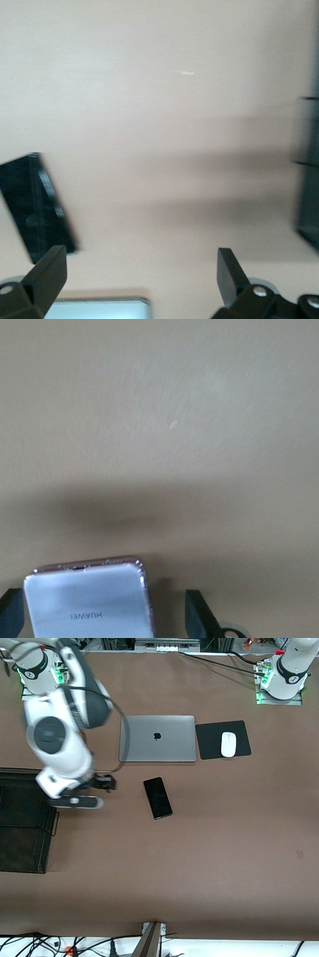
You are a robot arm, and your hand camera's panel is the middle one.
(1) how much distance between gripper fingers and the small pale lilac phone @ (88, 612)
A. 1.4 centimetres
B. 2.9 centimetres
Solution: A
